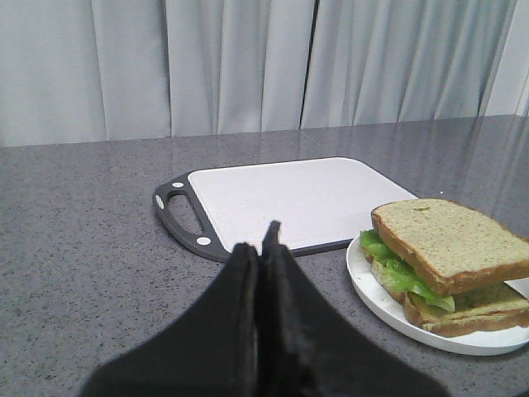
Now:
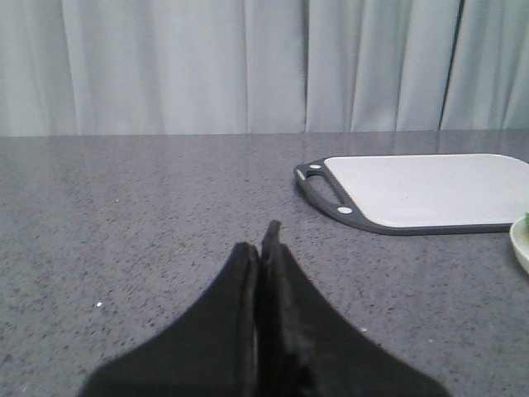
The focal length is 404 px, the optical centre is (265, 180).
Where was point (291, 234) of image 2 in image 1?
[146, 278]
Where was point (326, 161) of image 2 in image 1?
[189, 177]
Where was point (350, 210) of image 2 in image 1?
[209, 240]
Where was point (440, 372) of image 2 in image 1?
out of view
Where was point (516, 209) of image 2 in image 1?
[356, 222]
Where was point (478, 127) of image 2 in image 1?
[333, 125]
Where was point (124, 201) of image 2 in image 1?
out of view
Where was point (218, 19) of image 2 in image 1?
[58, 16]
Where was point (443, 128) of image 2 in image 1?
[303, 127]
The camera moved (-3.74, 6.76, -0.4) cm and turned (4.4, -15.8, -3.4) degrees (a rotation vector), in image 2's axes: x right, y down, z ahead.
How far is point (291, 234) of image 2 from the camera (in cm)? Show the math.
In image 1: (146, 278)
Lens distortion: small
Without the rotation = (146, 278) rotated by (-4.4, 15.8, 3.4) degrees = (253, 303)
Shift in y = 303 - 234 = 69 px
Pixels from centre = 303 - 180 = 123 px
Depth = (focal length * move down - pixels from centre * move ahead) / shift = (404 * 6.76 - 123 * (-0.4)) / 69 = (2731.04 - (-49.2)) / 69 = 2780.24 / 69 = 40.3 cm
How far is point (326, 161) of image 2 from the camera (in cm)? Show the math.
In image 1: (189, 177)
Lens distortion: small
Without the rotation = (189, 177) rotated by (-4.4, 15.8, 3.4) degrees = (301, 207)
Shift in y = 207 - 161 = 46 px
Pixels from centre = 207 - 180 = 27 px
Depth = (focal length * move down - pixels from centre * move ahead) / shift = (404 * 6.76 - 27 * (-0.4)) / 46 = (2731.04 - (-10.8)) / 46 = 2741.84 / 46 = 59.6 cm
